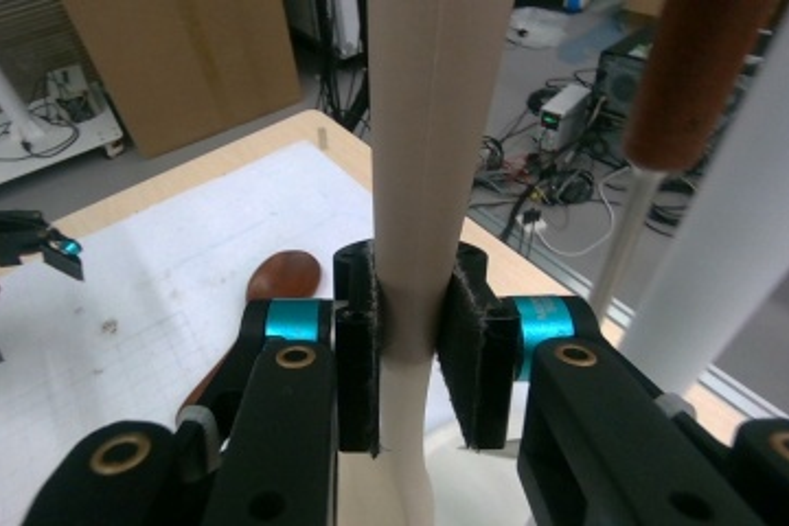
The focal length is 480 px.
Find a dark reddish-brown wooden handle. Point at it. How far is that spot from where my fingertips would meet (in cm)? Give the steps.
Where the fingertips would meet: pixel (395, 289), depth ≈ 11.2 cm
Dark reddish-brown wooden handle: pixel (706, 29), depth ≈ 8.3 cm
Forward = object depth - fingertip depth = 8.3 - 11.2 = -2.9 cm
Right of the fingertips ≈ 5.2 cm
Down from the fingertips ≈ -4.7 cm
Distance = sqrt(forward^2 + right^2 + down^2) = sqrt((-2.9)^2 + 5.2^2 + (-4.7)^2) = 7.6 cm
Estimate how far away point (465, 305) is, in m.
0.087
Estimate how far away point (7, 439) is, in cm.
42.7
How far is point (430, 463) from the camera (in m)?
0.357
